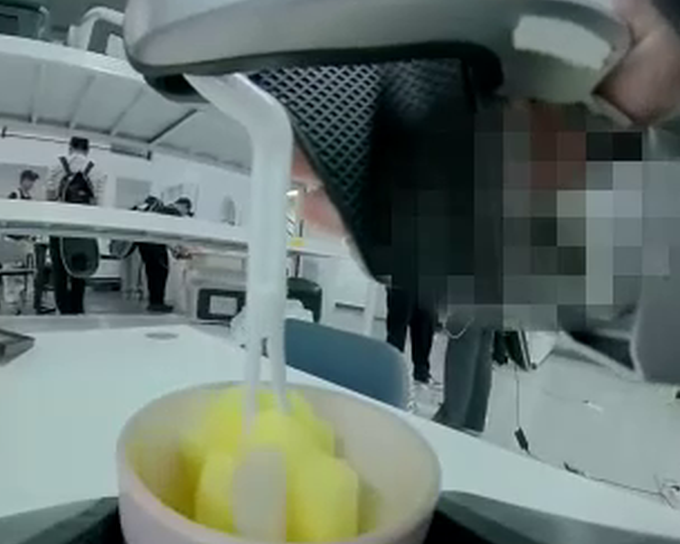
**Question:** How far back from the lens is the spot at <86, 86>? Roughly is fine. Tell me briefly.
**Answer:** That's 32 inches.

**Question:** How far does the spot at <341, 211> lie from the point of view of this shot? Roughly is fine. Tell me briefly.
**Answer:** Looks like 4 inches.

**Question:** What's the spatial distance between the spot at <341, 211> and the spot at <233, 341>? Roughly is fine. Tell me briefly.
**Answer:** Somewhere around 46 inches.

**Question:** Farther one, the spot at <233, 341> or the spot at <12, 477>? Tell me briefly.
**Answer:** That would be the spot at <233, 341>.

**Question:** The spot at <280, 245> and the spot at <86, 86>: distance? Roughly is fine. Tell me briefly.
**Answer:** 47 inches

**Question:** The spot at <280, 245> — depth? Roughly is fine. Tell me briefly.
**Answer:** Looks like 4 inches.

